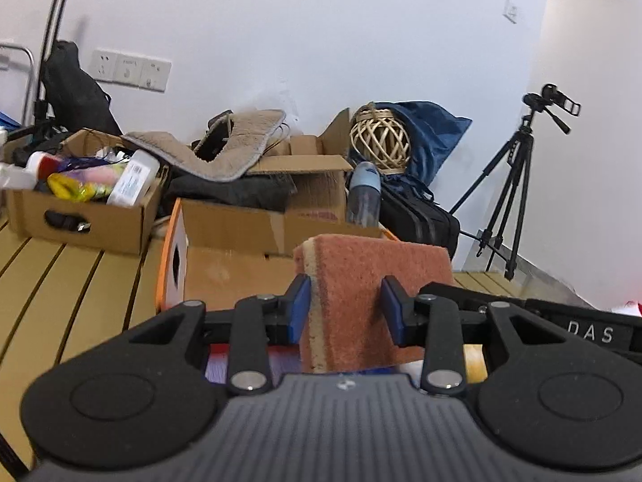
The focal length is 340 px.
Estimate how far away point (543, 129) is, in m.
2.172
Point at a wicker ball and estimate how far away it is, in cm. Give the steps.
Pixel: (379, 136)
Endpoints: (355, 114), (408, 161)
Apparent size = √((408 − 355)² + (161 − 114)²) = 71 px
Physical size ≈ 21.4 cm
Distance from the camera = focal length × physical size ÷ apparent size = 340 × 21.4 ÷ 71 = 102.5 cm
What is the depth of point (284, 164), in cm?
60.3
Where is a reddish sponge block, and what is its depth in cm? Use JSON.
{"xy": [345, 335], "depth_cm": 13.6}
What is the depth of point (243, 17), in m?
0.828
